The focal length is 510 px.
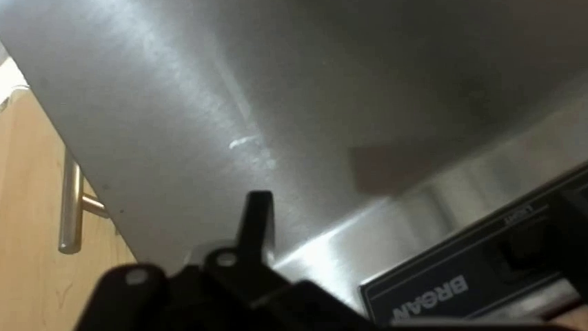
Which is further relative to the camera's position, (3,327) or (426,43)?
(3,327)

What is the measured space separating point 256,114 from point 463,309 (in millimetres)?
100

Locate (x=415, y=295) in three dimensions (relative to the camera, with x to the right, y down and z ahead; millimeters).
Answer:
(45, 48, 185)

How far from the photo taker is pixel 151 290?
104mm

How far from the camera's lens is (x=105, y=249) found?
31.7cm

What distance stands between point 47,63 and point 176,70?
4.3 centimetres

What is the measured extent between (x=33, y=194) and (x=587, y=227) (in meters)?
0.388

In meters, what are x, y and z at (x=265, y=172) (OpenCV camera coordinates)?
(-0.011, 0.003, 0.200)

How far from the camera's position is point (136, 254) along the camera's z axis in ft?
0.733

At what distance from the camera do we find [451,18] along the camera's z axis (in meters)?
0.166

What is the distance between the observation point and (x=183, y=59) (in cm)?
17.4

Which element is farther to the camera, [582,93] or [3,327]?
[3,327]

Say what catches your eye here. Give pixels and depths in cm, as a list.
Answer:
- LIGHT marking [525,214]: 17.4 cm
- Broan control panel [473,273]: 17.5 cm
- steel range hood [287,87]: 17.9 cm

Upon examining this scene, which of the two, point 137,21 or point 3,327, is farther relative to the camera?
point 3,327

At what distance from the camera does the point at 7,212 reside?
413 mm

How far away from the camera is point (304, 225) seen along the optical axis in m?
0.213

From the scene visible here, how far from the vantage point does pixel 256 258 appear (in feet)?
0.391
